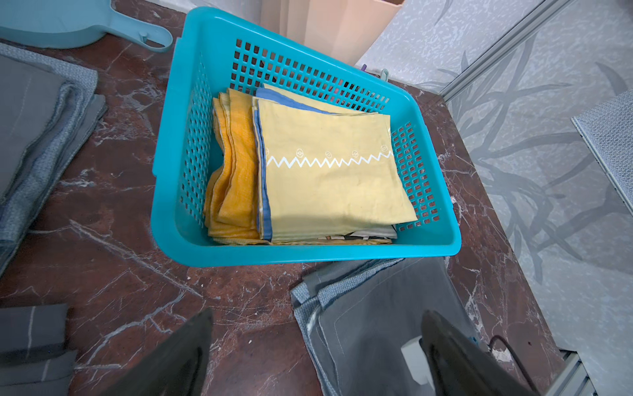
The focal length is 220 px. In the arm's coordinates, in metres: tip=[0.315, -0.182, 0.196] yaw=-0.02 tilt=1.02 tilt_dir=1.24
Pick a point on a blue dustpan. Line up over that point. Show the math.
Blue dustpan: pixel (73, 19)
Going straight down, the gripper lands at: (238, 320)
Gap right in the picture ≈ -0.241 m
Gap up in the picture ≈ 0.298 m
Picture right, in the arm's axes = (cos(yaw), sin(yaw)) = (cos(-0.02), sin(-0.02)) = (1.000, -0.020)
Picture up, in the arm's axes = (-sin(yaw), cos(yaw)) = (0.020, 1.000)
Move = gap right · picture right + gap up · picture up = -0.241 · (1.000, -0.020) + 0.298 · (0.020, 1.000) = (-0.235, 0.303) m
New position = tip + move = (0.315, -0.182) + (-0.235, 0.303) = (0.080, 0.121) m
Length of the move = √((-0.235)² + 0.303²) = 0.383 m
Lined up before moving (within 0.02 m)? 0.383 ≥ 0.02, so no
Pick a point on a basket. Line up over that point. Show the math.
Basket: pixel (227, 52)
Going straight down, the gripper lands at: (238, 320)
Gap right in the picture ≈ -0.071 m
Gap up in the picture ≈ 0.277 m
Picture right, in the arm's axes = (cos(yaw), sin(yaw)) = (cos(-0.02), sin(-0.02)) = (1.000, -0.020)
Picture up, in the arm's axes = (-sin(yaw), cos(yaw)) = (0.020, 1.000)
Move = gap right · picture right + gap up · picture up = -0.071 · (1.000, -0.020) + 0.277 · (0.020, 1.000) = (-0.065, 0.278) m
New position = tip + move = (0.315, -0.182) + (-0.065, 0.278) = (0.250, 0.096) m
Length of the move = √((-0.065)² + 0.278²) = 0.285 m
Lined up before moving (within 0.02 m)? 0.285 ≥ 0.02, so no
